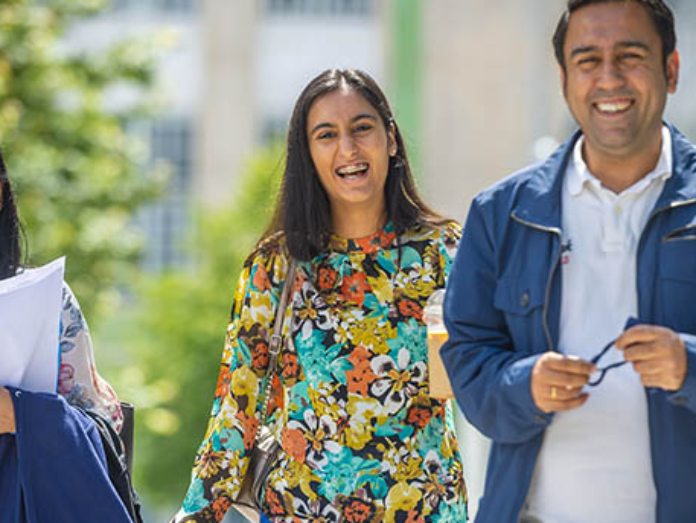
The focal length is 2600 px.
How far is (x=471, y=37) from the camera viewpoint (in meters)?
78.0

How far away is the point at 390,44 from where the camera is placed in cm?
7676

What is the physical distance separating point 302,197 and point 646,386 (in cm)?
204

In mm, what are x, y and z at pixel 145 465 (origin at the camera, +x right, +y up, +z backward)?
(-4464, -4497, -57217)

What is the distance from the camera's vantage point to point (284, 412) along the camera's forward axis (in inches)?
284

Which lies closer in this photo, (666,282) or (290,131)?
(666,282)

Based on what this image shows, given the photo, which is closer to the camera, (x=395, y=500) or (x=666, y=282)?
(x=666, y=282)

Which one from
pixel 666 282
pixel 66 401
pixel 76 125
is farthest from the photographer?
pixel 76 125

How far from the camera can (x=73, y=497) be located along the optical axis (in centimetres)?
659

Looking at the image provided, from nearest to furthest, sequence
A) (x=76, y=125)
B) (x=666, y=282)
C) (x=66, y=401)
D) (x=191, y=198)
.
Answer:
(x=666, y=282)
(x=66, y=401)
(x=76, y=125)
(x=191, y=198)

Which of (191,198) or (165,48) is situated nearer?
(165,48)

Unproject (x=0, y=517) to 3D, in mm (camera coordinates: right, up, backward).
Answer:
(-874, -644, -6532)

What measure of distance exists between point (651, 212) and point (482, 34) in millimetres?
72675

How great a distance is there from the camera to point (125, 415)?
276 inches

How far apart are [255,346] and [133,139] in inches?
852

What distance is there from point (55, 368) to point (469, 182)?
70314 mm

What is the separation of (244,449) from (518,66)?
70.9m

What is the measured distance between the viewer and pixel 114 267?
26243 millimetres

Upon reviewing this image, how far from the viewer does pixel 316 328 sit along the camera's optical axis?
7231 mm

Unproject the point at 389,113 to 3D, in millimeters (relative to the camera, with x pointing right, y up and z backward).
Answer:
(118, 426, -7503)

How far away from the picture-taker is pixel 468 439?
92.4 feet

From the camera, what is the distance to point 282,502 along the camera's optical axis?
7.04 m

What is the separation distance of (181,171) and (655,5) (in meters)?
68.7
